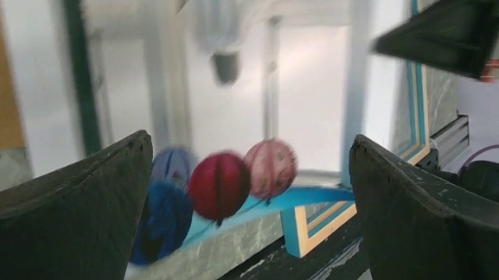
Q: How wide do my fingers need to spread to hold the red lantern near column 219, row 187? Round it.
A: 2 inches
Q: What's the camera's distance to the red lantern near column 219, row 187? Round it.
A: 13 inches
